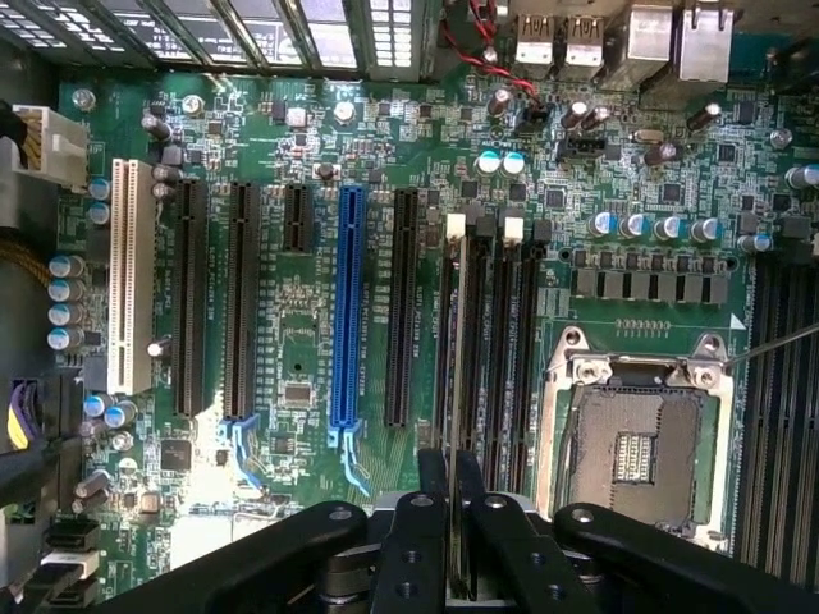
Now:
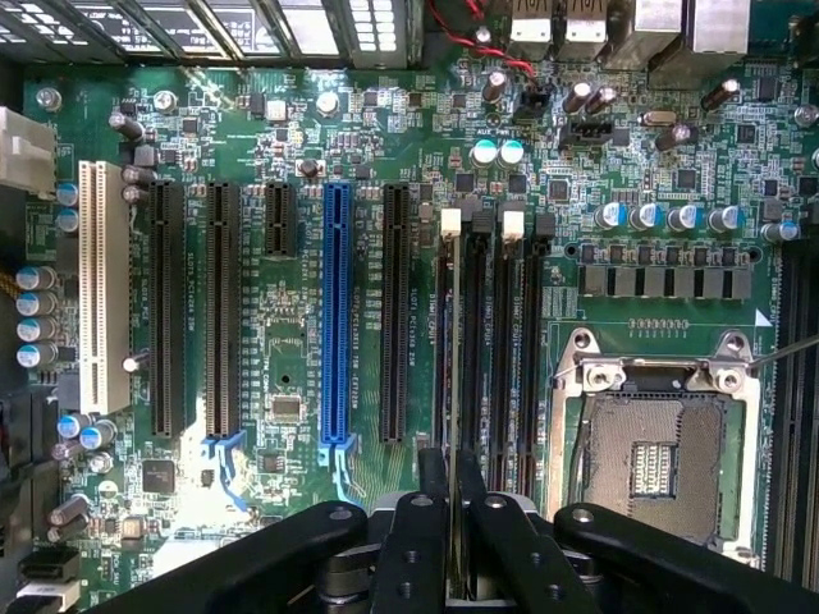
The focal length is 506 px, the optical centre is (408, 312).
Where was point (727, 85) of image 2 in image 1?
[710, 108]
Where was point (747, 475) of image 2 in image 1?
[720, 465]
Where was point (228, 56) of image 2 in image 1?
[253, 66]
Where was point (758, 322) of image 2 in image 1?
[733, 325]
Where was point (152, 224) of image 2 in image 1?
[178, 219]
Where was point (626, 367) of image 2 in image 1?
[612, 363]
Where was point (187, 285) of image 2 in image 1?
[208, 277]
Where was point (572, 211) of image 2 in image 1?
[567, 219]
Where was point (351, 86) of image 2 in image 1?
[366, 97]
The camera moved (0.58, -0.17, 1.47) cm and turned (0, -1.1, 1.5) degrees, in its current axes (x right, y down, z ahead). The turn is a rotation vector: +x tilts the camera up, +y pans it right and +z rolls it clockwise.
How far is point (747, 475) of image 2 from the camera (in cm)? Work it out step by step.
In image 1: (720, 465)
Lens distortion: small
With the camera's turn undone = (720, 465) rotated by (0, 1.1, -1.5) degrees = (738, 458)
Disparity in y = 458 − 475 = -17 px
Pixels from centre = 458 − 312 = 146 px
Depth = (focal length × move down − pixels from centre × move ahead) / disparity = (506 × (-0.17) − 146 × 1.47) / (-17) = (-86.02 − 214.62) / (-17) = -300.64 / (-17) = 17.7 cm
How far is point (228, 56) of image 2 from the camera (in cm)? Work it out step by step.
In image 1: (253, 66)
Lens distortion: small
With the camera's turn undone = (253, 66) rotated by (0, 1.1, -1.5) degrees = (257, 71)
Disparity in x = 257 − 228 = 29 px
Pixels from centre = 257 − 408 = -151 px
Depth = (focal length × move right − pixels from centre × move ahead) / disparity = (506 × 0.58 − (-151) × 1.47) / 29 = (293.48 − (-221.97)) / 29 = 515.45 / 29 = 17.8 cm
